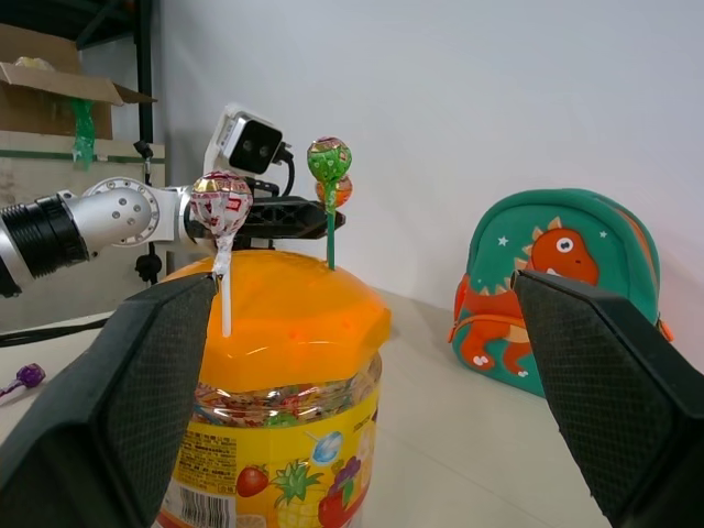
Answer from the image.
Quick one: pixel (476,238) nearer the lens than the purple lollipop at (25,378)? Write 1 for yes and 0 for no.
0
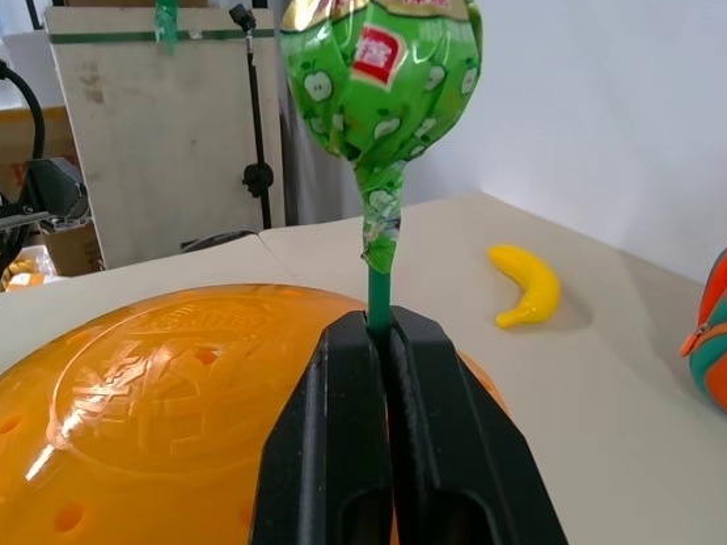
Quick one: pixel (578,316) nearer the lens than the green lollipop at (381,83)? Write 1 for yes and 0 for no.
0
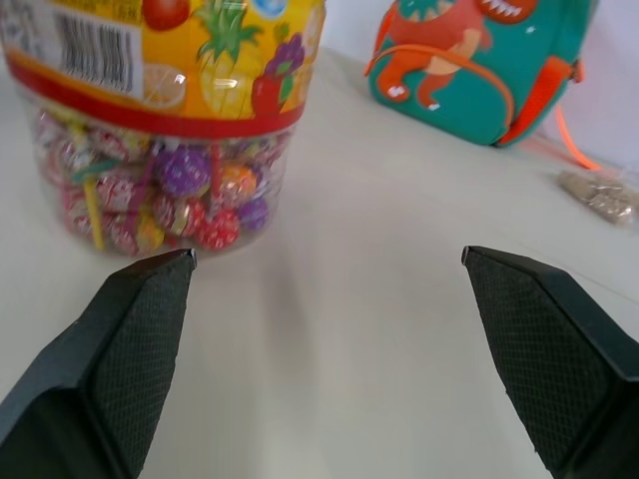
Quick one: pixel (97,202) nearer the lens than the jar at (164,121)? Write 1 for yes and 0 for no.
0
